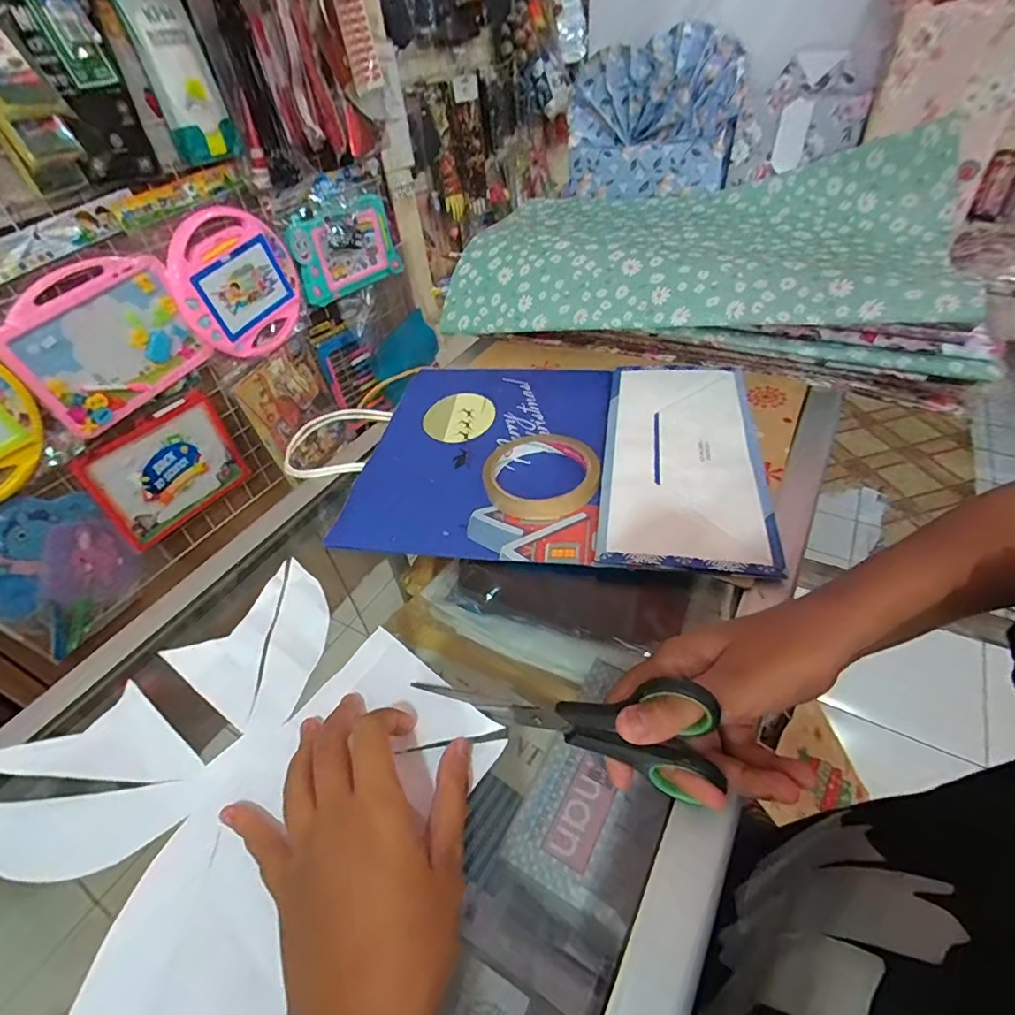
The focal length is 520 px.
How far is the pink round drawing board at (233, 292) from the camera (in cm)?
107.7
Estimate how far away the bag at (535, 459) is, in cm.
46.8
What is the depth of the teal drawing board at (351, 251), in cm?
127.2
